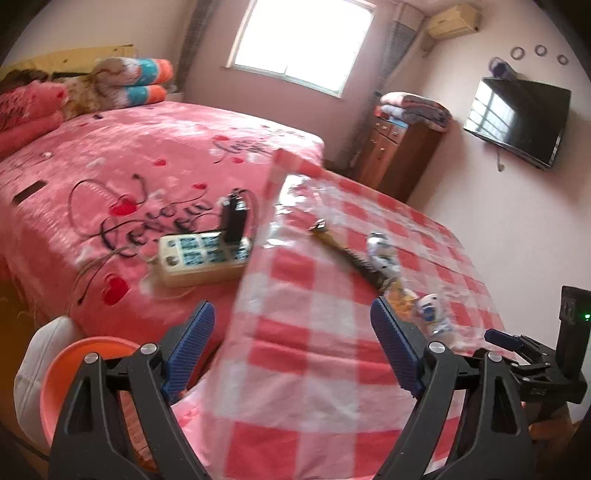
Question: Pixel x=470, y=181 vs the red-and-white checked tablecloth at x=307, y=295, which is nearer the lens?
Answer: red-and-white checked tablecloth at x=307, y=295

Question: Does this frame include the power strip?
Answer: Yes.

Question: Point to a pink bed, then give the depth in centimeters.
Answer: x=129, y=166, 55 cm

